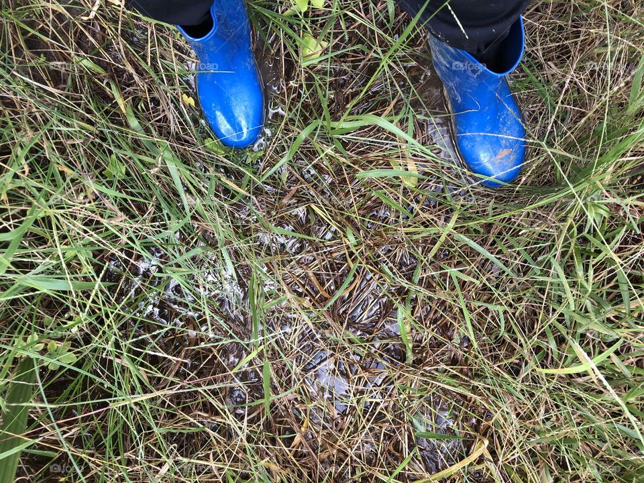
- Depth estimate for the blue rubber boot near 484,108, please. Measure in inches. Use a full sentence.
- The distance from the camera to the blue rubber boot near 484,108 is 25 in.
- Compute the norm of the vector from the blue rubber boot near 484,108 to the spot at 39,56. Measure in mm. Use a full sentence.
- The spot at 39,56 lies at a distance from the blue rubber boot near 484,108 of about 574 mm.
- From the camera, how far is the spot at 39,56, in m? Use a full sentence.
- Seen from the camera, the spot at 39,56 lies at a depth of 0.65 m.
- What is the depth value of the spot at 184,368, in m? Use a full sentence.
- The depth of the spot at 184,368 is 0.65 m.
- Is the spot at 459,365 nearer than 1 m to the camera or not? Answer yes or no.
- yes
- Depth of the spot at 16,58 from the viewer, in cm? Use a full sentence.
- The spot at 16,58 lies at roughly 64 cm from the camera.
